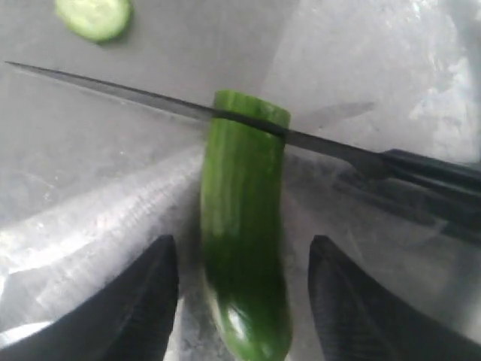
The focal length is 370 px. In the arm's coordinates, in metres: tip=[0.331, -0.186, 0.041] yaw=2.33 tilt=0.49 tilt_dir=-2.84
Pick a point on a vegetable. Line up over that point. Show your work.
Vegetable: pixel (244, 249)
Where the gripper would land: (244, 262)
Error right in the image ~ -0.004 m
Error up in the image ~ 0.006 m
Image right, in the arm's axes = (cos(yaw), sin(yaw)) = (cos(2.33), sin(2.33)) = (-0.688, 0.725)
Image up, in the arm's axes = (-sin(yaw), cos(yaw)) = (-0.725, -0.688)
Move = error right * image right + error up * image up = -0.004 * (-0.688, 0.725) + 0.006 * (-0.725, -0.688) = (-0.002, -0.007) m
Goal = tip + move = (0.331, -0.186) + (-0.002, -0.007) = (0.329, -0.193) m
Distance to move = sqrt((-0.002)**2 + (-0.007)**2) = 0.007 m
Lined up already (within 0.02 m)? 0.007 < 0.02, so yes
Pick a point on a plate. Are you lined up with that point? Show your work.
Plate: pixel (90, 188)
Where the gripper would land: (244, 262)
Error right in the image ~ -0.048 m
Error up in the image ~ 0.023 m
Image right, in the arm's axes = (cos(yaw), sin(yaw)) = (cos(2.33), sin(2.33)) = (-0.688, 0.725)
Image up, in the arm's axes = (-sin(yaw), cos(yaw)) = (-0.725, -0.688)
Move = error right * image right + error up * image up = -0.048 * (-0.688, 0.725) + 0.023 * (-0.725, -0.688) = (0.016, -0.051) m
Goal = tip + move = (0.331, -0.186) + (0.016, -0.051) = (0.347, -0.237) m
Distance to move = sqrt(0.016**2 + (-0.051)**2) = 0.053 m
Lined up (within 0.02 m)? 0.053 >= 0.02, so no
